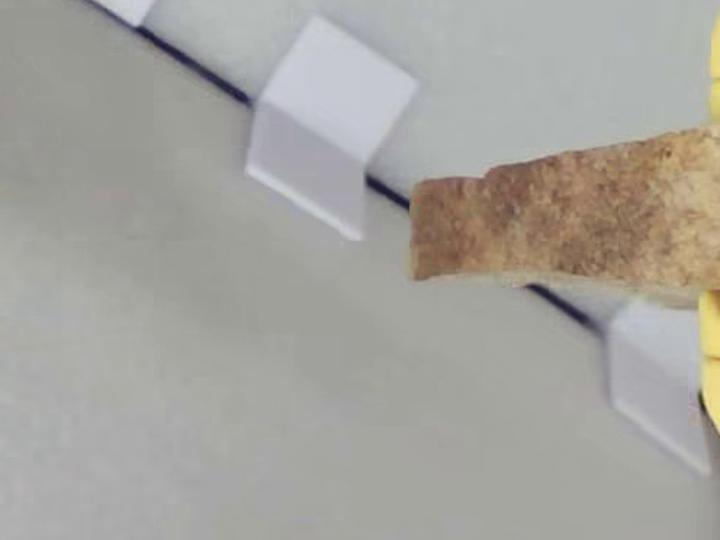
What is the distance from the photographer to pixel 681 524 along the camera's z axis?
0.60 metres

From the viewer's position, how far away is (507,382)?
1.883 feet

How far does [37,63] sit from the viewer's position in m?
0.49

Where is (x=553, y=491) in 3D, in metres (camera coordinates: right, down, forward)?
(0.091, 0.107, 0.560)

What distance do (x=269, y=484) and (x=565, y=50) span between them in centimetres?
29.8

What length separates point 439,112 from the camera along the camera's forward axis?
0.60 metres

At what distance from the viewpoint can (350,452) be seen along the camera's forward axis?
1.651 feet

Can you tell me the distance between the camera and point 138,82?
0.53m

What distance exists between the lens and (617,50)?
63.1cm

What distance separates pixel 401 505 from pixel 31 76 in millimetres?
262

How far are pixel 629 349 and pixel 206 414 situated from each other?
0.28 m

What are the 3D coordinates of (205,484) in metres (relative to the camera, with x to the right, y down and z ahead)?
(-0.064, 0.092, 0.457)

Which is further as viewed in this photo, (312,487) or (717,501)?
(717,501)

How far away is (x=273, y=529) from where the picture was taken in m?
0.47

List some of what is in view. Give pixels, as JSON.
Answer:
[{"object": "bread", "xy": [662, 212]}]

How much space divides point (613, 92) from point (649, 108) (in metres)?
0.03
